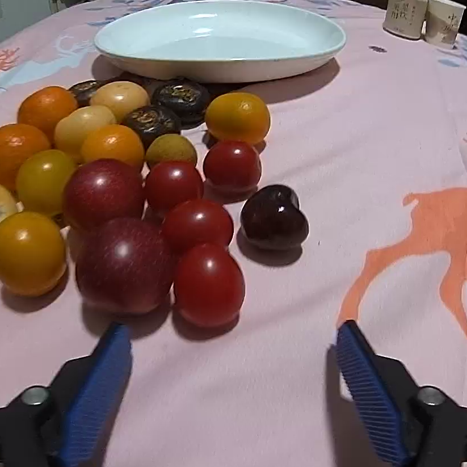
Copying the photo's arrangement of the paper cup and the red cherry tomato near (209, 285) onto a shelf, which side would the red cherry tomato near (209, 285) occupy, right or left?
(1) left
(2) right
1
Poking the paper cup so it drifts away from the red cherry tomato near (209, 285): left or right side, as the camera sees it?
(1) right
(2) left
2
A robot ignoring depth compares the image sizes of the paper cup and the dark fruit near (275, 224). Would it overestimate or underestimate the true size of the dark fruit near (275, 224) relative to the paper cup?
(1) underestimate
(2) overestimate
2
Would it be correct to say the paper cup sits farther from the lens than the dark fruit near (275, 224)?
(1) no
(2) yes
2
